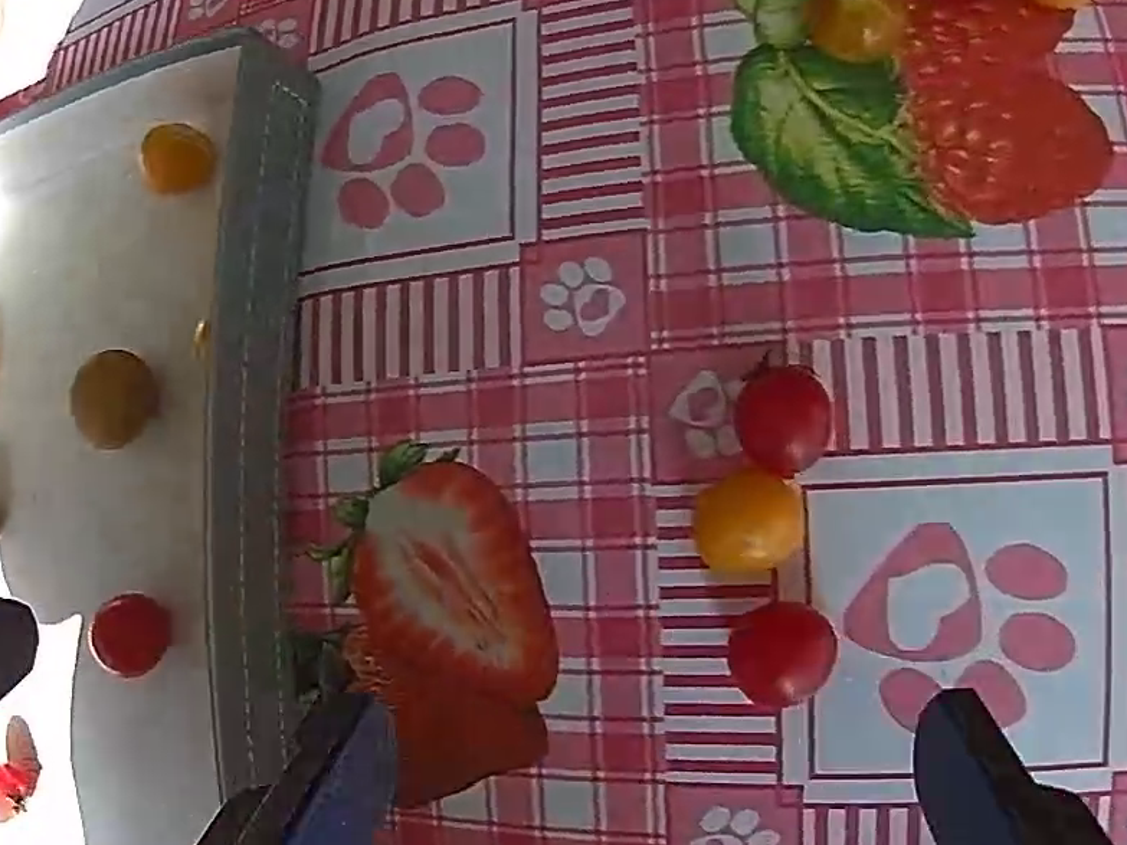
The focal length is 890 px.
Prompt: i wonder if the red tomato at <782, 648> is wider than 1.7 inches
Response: No

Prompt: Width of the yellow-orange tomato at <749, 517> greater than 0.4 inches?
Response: Yes

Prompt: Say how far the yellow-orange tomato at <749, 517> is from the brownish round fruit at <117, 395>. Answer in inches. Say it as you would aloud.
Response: Seven inches

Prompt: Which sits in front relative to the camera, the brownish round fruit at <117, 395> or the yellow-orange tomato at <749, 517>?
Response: The yellow-orange tomato

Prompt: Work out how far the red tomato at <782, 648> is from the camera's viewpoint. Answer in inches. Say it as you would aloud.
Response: Seven inches

